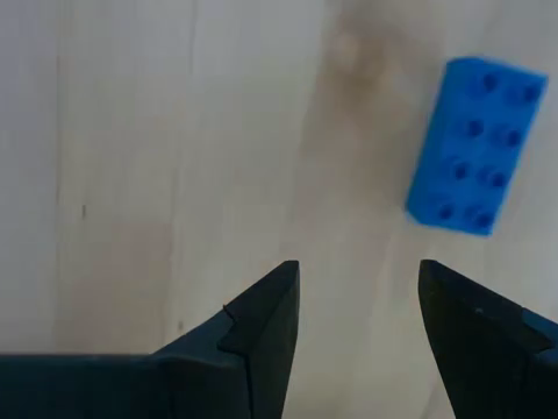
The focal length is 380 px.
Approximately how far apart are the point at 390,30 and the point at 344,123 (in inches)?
1.57

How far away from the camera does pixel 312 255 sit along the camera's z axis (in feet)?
0.566

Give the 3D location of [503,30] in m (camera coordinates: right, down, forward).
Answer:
(0.092, -0.073, 0.145)

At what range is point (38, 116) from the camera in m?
0.152

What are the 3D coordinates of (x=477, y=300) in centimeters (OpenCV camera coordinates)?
(4.1, 1.9, 7.4)

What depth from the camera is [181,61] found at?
0.483 ft

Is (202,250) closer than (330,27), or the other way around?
(330,27)

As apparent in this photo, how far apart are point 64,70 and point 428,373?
0.715 feet

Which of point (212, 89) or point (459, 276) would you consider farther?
point (212, 89)

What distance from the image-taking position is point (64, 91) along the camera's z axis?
0.491 feet

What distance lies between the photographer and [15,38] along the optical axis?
144 mm

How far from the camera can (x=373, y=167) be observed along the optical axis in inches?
6.34

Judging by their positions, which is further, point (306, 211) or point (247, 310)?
point (306, 211)

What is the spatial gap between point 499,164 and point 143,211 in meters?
0.146

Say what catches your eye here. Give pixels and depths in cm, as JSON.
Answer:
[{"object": "blue oblong block", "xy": [478, 147], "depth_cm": 13.7}]

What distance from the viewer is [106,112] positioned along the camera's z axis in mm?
152

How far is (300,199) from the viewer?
0.540 feet

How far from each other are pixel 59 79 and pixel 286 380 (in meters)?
0.135
